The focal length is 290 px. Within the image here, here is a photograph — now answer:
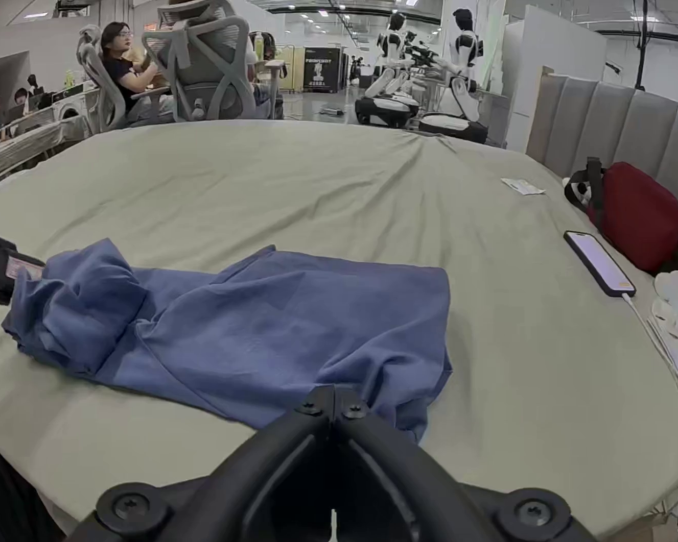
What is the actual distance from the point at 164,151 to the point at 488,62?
352.8 cm

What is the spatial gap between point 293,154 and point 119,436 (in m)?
0.602

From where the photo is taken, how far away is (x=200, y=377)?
165mm

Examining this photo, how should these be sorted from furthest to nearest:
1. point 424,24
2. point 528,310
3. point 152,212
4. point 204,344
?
point 424,24
point 152,212
point 528,310
point 204,344

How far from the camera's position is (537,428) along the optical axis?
6.54 inches

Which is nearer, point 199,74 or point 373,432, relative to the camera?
point 373,432

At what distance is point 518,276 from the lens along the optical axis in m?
0.315

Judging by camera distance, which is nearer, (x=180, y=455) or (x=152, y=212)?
(x=180, y=455)

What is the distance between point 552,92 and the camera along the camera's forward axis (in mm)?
697

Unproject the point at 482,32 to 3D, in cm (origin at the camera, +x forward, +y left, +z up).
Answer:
(253.1, -180.3, 298.2)

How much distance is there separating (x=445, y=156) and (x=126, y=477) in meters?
0.837

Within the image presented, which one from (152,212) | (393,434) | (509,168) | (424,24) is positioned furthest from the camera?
(424,24)

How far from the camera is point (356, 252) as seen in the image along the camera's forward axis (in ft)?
1.065

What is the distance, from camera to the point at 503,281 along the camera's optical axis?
0.304 meters

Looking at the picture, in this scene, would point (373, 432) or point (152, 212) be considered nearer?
point (373, 432)

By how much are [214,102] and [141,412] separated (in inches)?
53.58

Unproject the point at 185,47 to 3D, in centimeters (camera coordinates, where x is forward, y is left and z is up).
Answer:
(81.1, 60.6, 87.0)

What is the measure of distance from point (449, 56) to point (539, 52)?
3.089ft

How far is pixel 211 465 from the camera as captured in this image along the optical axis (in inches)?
5.52

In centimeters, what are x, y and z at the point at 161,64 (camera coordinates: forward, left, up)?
(93.4, 81.0, 93.2)

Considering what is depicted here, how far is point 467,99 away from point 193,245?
3073mm

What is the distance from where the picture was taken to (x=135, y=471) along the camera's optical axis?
12.5 cm

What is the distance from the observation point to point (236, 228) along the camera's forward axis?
1.143 feet
